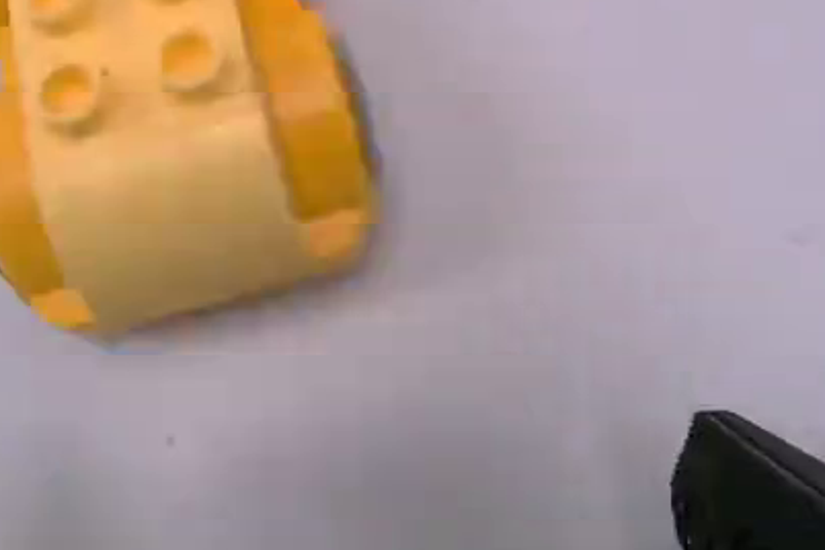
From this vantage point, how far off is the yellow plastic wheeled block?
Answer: about 4.0in
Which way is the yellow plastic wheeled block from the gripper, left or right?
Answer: left
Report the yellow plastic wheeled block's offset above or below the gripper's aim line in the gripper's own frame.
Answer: 1.6in up
